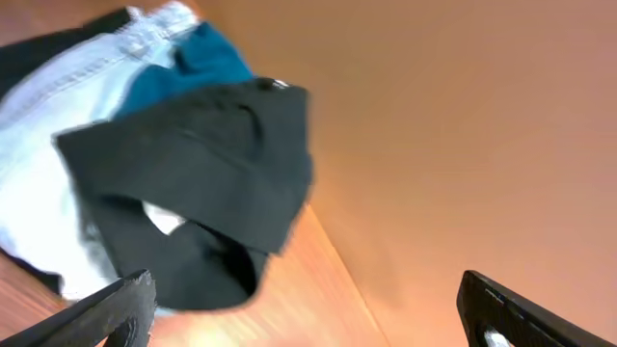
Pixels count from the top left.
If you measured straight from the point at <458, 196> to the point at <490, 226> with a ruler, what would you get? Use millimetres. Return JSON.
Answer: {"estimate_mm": 67}
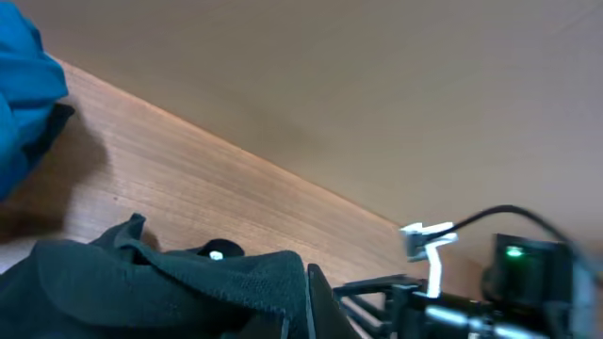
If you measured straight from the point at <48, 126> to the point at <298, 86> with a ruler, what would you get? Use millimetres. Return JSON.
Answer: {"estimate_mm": 326}
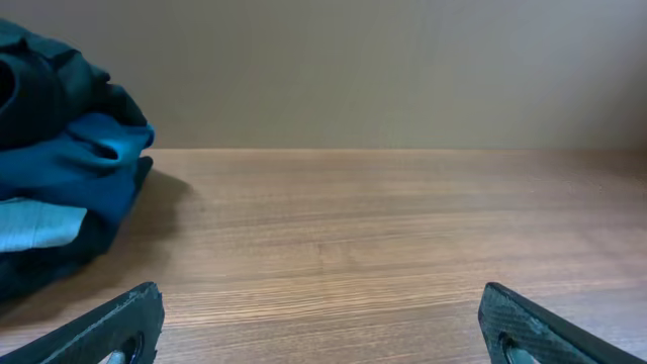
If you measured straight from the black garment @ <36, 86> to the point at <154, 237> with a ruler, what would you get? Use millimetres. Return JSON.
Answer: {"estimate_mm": 185}
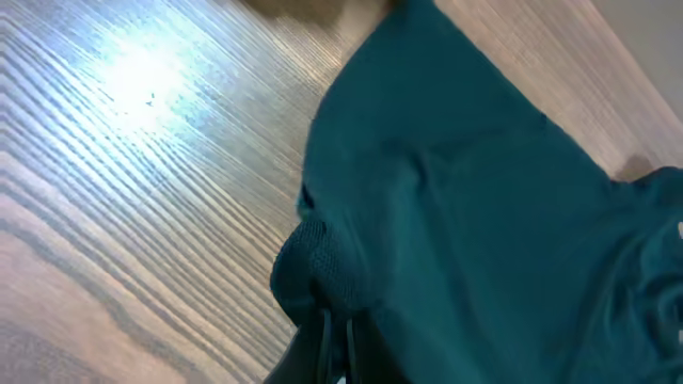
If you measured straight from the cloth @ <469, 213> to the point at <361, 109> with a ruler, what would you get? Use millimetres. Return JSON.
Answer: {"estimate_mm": 155}
